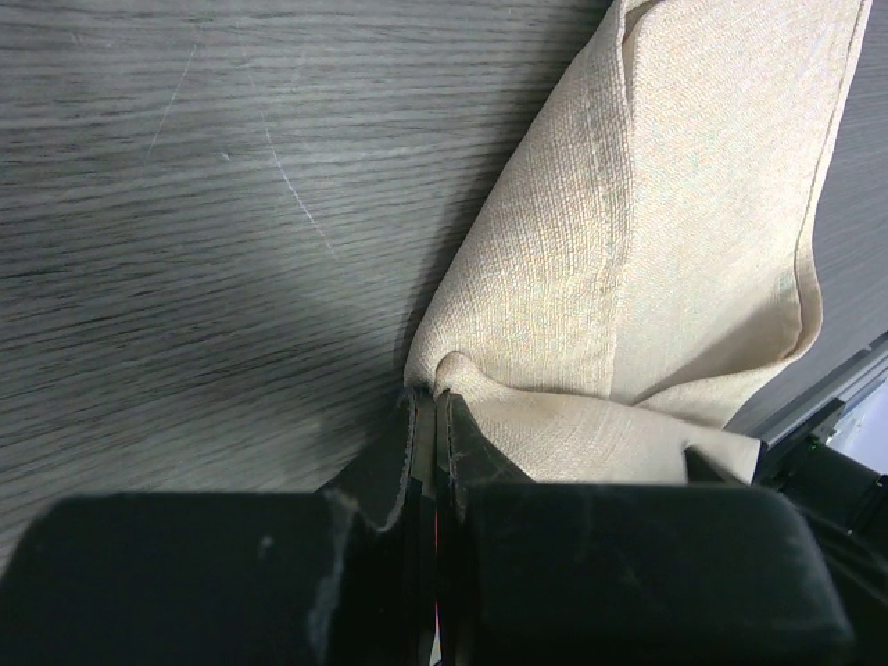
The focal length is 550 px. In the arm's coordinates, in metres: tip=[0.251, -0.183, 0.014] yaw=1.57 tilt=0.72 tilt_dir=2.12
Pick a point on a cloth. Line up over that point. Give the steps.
Cloth: at (605, 308)
Going straight down, the gripper lands at: (418, 390)
Error right in the picture ≈ 0.064 m
Error up in the picture ≈ 0.012 m
Picture right, in the arm's axes = (cos(yaw), sin(yaw)) = (cos(1.57), sin(1.57)) = (0.001, 1.000)
Picture up, in the arm's axes = (-sin(yaw), cos(yaw)) = (-1.000, 0.001)
Move = error right · picture right + error up · picture up = 0.064 · (0.001, 1.000) + 0.012 · (-1.000, 0.001) = (-0.012, 0.064) m
Goal = tip + move = (0.251, -0.183) + (-0.012, 0.064) = (0.239, -0.119) m
Length of the move = √((-0.012)² + 0.064²) = 0.065 m
Already lined up (within 0.02 m)? 0.065 ≥ 0.02, so no
